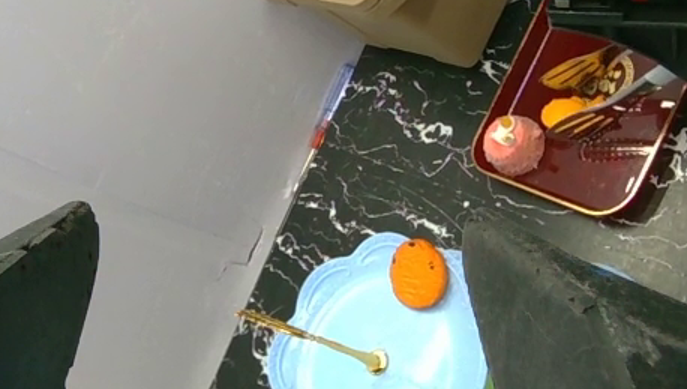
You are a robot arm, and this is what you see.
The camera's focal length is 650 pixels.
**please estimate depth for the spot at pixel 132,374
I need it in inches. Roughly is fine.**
32 in, roughly.

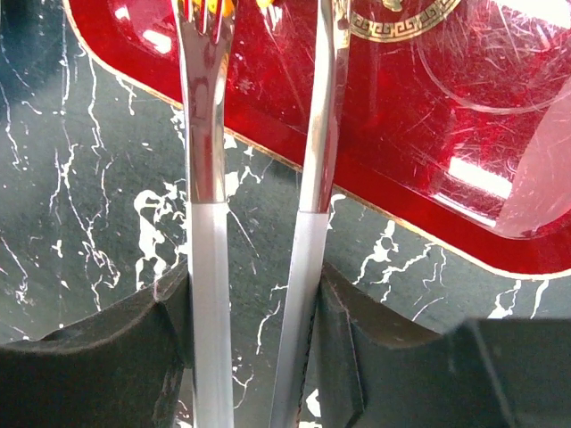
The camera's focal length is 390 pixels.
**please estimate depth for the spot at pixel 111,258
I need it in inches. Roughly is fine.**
10 in, roughly.

